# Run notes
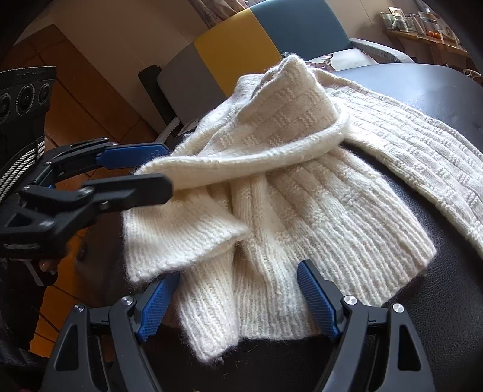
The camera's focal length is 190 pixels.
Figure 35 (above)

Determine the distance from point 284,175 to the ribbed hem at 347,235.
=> 2.6in
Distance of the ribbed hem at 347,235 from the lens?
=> 4.0in
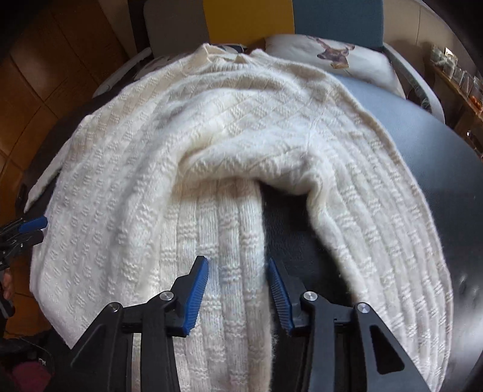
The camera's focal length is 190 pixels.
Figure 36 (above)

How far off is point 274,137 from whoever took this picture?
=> 5.4in
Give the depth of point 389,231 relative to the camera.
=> 4.2in
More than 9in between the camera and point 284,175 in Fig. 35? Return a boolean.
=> false
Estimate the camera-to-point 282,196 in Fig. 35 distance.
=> 5.4in
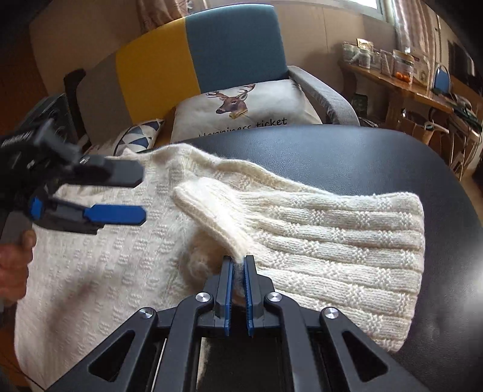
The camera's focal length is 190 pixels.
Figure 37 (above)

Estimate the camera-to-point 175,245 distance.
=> 6.3in
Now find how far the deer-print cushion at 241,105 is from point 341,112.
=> 12.2in
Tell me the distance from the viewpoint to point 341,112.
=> 12.8in
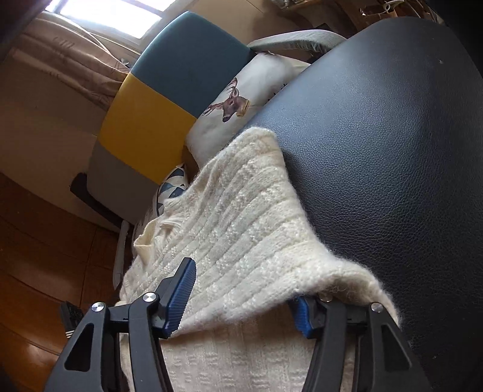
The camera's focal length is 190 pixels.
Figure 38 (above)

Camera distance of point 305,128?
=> 6.2in
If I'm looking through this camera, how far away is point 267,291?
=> 3.8in
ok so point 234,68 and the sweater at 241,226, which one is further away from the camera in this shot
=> point 234,68
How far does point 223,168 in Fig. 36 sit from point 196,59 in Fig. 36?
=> 9.3in
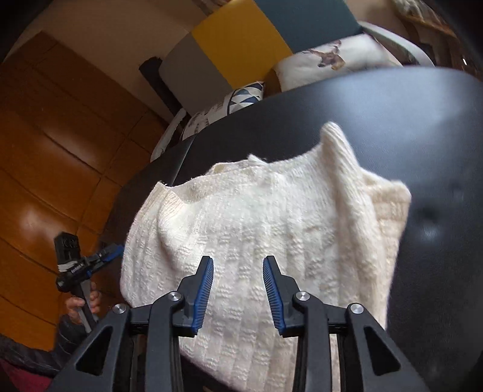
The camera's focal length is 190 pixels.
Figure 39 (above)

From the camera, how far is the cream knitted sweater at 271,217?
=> 7.3in
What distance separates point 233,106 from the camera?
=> 26.7in
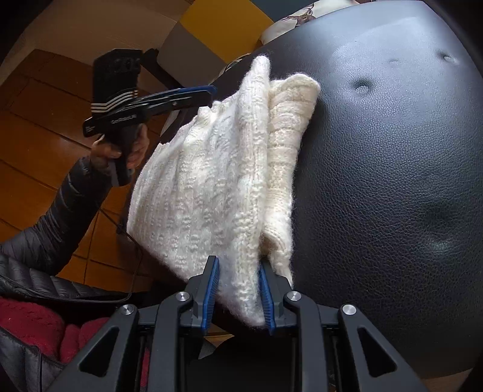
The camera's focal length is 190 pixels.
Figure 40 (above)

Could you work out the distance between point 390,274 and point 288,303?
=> 2.2in
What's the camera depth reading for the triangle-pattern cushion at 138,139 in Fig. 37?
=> 24.3in
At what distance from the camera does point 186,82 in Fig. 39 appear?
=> 35.1in
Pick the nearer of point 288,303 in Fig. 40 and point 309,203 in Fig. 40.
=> point 288,303 in Fig. 40
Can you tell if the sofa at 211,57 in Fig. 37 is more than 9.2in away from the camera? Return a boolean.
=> true
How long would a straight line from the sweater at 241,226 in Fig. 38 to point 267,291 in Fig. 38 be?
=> 2.1in
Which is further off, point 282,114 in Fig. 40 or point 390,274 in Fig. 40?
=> point 282,114 in Fig. 40
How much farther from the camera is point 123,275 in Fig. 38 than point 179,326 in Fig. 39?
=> 28.0in
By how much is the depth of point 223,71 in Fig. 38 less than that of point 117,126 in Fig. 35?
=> 23.3in
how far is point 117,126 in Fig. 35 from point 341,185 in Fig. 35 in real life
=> 63.9in
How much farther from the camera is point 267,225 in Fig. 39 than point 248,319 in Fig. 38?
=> 2.7in
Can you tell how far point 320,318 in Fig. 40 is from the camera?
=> 2.6in
